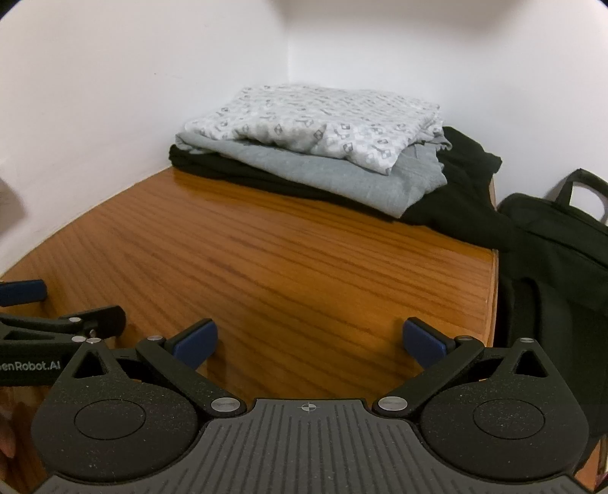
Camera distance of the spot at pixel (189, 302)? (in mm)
The depth is 155 mm.
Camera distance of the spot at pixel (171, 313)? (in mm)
The depth is 146 mm.
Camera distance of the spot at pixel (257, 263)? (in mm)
The depth is 185 mm.
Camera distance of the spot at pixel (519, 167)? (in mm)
The depth is 365 mm.
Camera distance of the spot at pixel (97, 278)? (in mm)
The depth is 164 mm.
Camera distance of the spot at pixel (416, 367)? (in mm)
The depth is 119 mm.
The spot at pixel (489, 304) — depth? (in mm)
The camera is 149 mm from the spot at pixel (489, 304).
